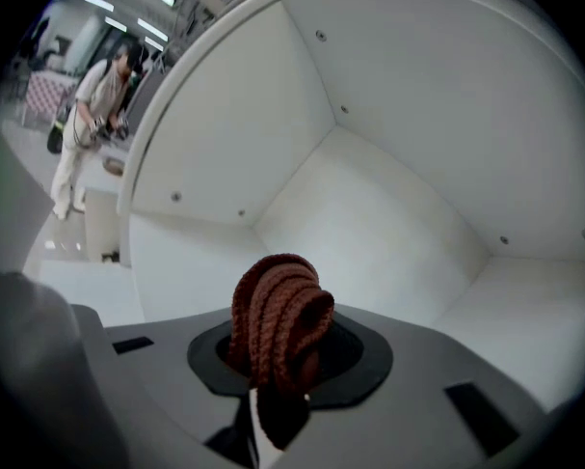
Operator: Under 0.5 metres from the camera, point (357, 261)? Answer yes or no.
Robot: Yes
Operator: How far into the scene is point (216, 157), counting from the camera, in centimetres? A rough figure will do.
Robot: ~17 centimetres
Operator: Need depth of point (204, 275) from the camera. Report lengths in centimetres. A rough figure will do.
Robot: ~17 centimetres
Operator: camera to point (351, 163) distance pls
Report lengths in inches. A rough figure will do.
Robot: ~10 inches
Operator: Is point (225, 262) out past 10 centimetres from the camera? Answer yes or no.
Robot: Yes
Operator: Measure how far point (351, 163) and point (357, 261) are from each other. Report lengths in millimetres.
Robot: ~177 millimetres
